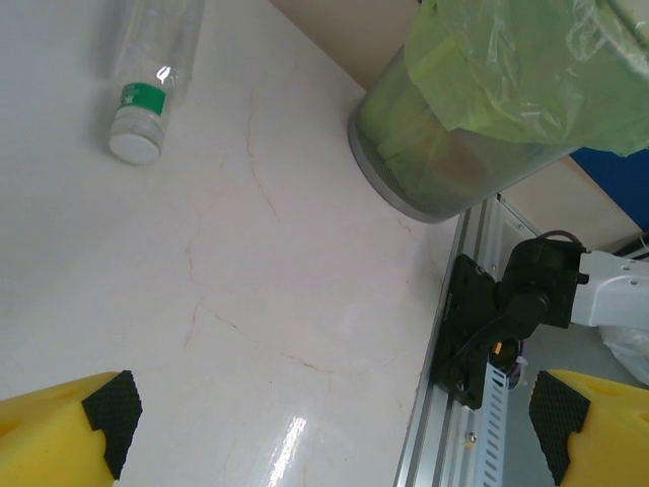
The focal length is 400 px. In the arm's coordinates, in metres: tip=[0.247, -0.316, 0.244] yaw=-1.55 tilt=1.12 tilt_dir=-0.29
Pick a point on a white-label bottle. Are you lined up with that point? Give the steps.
White-label bottle: pixel (160, 38)
Where the gripper would land if lowered vertically: (146, 463)
Gap right in the picture ≈ -0.075 m, after correcting for the viewing angle (in raw pixels, the point is right of the landing spot)
Gap up in the picture ≈ 0.332 m
Picture right, in the arm's axes = (cos(yaw), sin(yaw)) = (cos(-1.55), sin(-1.55)) = (0.021, -1.000)
Picture up, in the arm's axes = (-sin(yaw), cos(yaw)) = (1.000, 0.021)
Move = gap right × picture right + gap up × picture up = -0.075 × (0.021, -1.000) + 0.332 × (1.000, 0.021) = (0.330, 0.082) m
Target = tip + move = (0.247, -0.316) + (0.330, 0.082) = (0.577, -0.234) m
Distance to move = √(0.330² + 0.082²) = 0.340 m
Lined up (within 0.02 m)? 0.340 ≥ 0.02, so no
